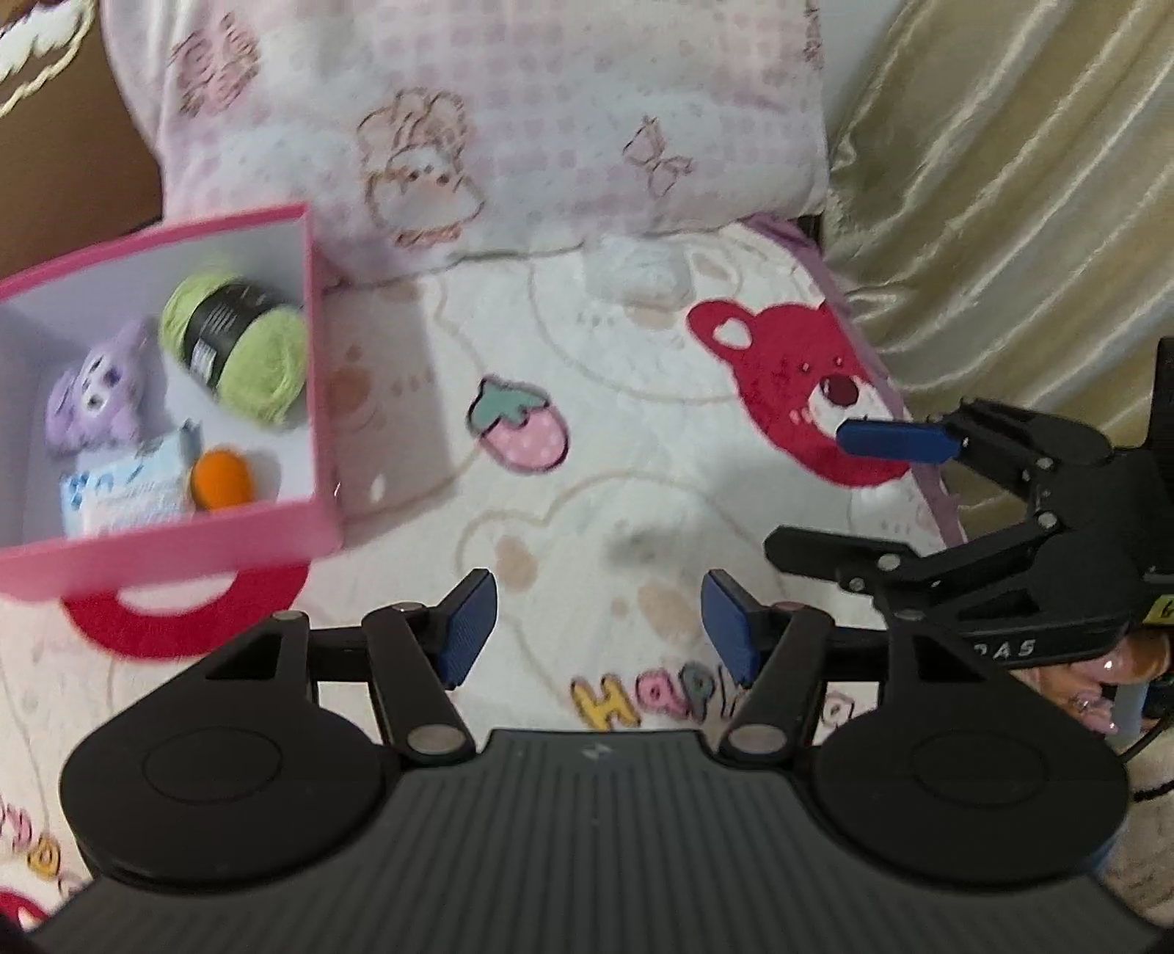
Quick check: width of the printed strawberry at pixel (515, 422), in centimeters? 8 cm.
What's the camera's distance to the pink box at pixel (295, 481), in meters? 0.33 m.
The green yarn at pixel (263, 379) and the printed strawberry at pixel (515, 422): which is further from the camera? The printed strawberry.
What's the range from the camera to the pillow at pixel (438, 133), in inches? 14 in.
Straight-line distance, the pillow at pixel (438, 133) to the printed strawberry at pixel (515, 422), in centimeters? 23 cm.
